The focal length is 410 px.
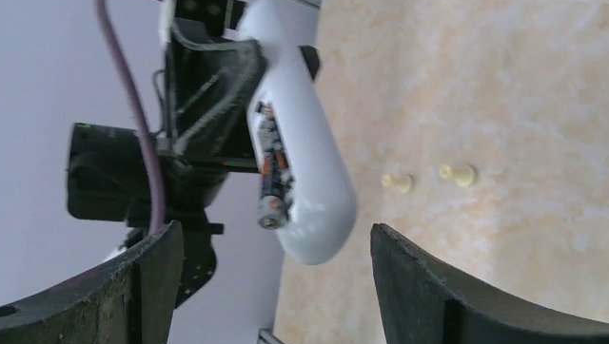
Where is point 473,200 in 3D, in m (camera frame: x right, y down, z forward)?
(0.184, 0.032, 0.455)

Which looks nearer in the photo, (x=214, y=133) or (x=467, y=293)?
(x=467, y=293)

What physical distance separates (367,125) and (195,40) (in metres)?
0.440

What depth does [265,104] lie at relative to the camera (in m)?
0.182

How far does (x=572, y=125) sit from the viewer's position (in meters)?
0.377

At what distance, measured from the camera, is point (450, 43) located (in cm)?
52.8

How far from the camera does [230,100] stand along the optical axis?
0.644 ft

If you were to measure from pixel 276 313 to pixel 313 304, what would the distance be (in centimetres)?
13.8

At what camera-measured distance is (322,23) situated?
0.860 m

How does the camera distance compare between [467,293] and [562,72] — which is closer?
[467,293]

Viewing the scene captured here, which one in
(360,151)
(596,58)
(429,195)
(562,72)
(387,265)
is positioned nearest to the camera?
(387,265)

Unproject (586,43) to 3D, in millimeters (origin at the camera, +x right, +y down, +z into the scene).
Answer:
(255, -117, 380)

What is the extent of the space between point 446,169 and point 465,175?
2.6 centimetres

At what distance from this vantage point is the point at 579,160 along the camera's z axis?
36.7 cm

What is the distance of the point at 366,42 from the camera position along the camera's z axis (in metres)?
0.698

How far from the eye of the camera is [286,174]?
0.524 feet

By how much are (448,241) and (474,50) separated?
227 mm

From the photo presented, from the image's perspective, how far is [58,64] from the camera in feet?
2.237

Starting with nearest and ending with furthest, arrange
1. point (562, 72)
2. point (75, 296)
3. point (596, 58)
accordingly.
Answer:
point (75, 296), point (596, 58), point (562, 72)

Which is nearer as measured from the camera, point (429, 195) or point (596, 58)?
point (596, 58)

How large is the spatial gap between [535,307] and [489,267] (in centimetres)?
37.5

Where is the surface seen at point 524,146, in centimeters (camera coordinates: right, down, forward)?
(21.8, -2.5, 41.4)

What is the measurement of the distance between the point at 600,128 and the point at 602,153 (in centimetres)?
2.2
